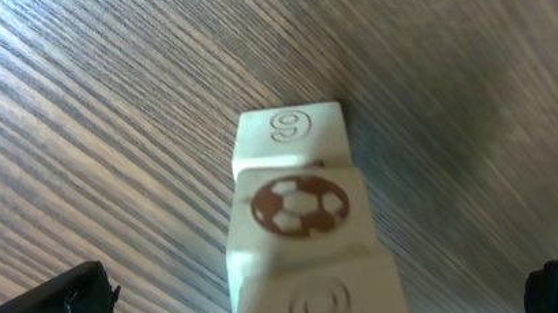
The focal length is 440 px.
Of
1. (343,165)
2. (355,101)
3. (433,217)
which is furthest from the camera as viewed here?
(433,217)

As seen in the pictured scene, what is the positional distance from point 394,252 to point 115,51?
0.394 feet

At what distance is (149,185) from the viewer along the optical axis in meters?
0.154

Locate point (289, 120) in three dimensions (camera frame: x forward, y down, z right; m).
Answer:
(0.127, -0.010, 0.003)

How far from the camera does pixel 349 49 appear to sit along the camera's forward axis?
126mm

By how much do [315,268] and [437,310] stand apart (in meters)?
0.130

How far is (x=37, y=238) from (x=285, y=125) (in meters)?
0.104

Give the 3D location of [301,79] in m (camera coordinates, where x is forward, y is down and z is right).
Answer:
(0.131, -0.023, 0.007)

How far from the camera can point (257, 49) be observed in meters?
0.126

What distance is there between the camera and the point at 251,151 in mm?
116

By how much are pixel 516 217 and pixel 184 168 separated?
0.123 meters

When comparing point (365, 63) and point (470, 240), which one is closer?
point (365, 63)

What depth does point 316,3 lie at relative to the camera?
11.9cm

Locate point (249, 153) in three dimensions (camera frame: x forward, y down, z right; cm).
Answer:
(11.6, -0.1, -0.7)

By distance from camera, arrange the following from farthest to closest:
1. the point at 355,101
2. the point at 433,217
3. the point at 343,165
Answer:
1. the point at 433,217
2. the point at 355,101
3. the point at 343,165

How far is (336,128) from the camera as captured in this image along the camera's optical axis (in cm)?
12.1

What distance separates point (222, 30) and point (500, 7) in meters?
0.079

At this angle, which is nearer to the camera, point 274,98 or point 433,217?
point 274,98

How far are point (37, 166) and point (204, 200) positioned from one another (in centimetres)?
5.4

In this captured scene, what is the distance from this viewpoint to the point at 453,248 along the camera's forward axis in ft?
0.554

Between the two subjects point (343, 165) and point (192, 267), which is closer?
point (343, 165)

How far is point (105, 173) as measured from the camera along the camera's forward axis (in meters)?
0.151

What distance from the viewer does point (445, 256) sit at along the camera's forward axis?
17.1 cm
